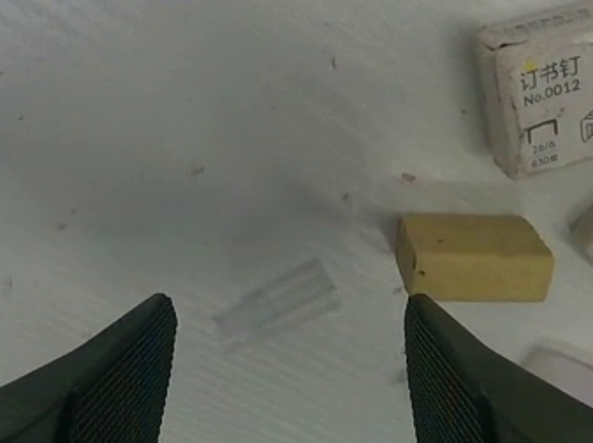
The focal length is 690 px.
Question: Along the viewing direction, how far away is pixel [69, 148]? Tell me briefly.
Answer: Looks like 16 cm.

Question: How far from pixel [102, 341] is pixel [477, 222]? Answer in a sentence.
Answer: They're about 9 cm apart.

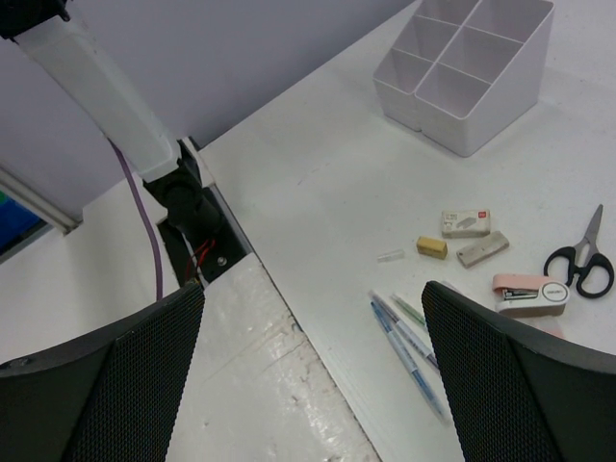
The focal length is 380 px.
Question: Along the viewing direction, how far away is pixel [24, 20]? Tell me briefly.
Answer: Looks like 33 cm.

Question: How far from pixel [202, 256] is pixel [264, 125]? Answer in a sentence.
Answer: They're about 31 cm apart.

